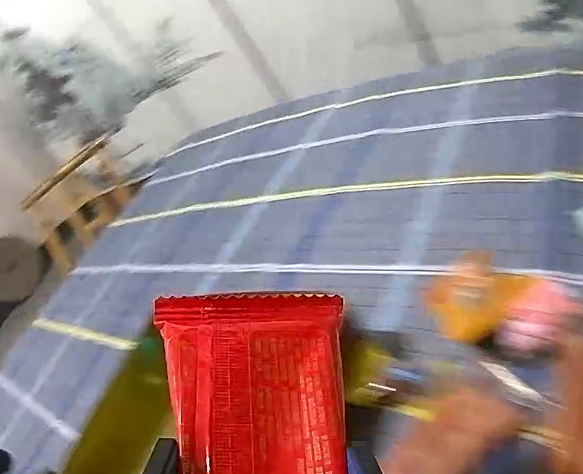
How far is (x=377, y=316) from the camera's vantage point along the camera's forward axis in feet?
1.03

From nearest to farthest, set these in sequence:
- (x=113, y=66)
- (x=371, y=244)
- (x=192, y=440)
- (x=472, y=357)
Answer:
(x=192, y=440) < (x=472, y=357) < (x=371, y=244) < (x=113, y=66)

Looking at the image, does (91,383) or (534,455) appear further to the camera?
(91,383)

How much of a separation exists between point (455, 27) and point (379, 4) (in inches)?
7.68

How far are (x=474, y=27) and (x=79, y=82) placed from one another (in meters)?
1.55

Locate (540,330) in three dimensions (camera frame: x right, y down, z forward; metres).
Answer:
(0.136, 0.044, 0.219)

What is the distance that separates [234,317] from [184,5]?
142.6 centimetres

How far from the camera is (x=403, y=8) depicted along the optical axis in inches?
40.75

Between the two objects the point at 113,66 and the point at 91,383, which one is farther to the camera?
the point at 113,66

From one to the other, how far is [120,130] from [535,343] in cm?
197.7

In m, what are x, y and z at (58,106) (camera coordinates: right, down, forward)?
(-1.065, -0.665, 1.910)

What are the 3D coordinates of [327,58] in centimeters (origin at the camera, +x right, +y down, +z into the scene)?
(10.8, -51.4, 124.3)

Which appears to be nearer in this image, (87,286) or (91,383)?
(91,383)

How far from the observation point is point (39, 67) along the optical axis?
1747mm

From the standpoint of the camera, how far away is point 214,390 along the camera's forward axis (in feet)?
0.38

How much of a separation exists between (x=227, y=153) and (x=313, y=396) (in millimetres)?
649

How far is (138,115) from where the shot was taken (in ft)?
5.89

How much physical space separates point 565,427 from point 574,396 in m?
0.02

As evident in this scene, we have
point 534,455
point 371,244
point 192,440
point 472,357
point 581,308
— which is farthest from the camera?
point 371,244

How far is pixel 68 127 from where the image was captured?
78.76 inches

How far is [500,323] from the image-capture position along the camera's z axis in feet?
0.76

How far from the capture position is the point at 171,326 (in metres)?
0.13

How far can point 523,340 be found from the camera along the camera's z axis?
8.76 inches
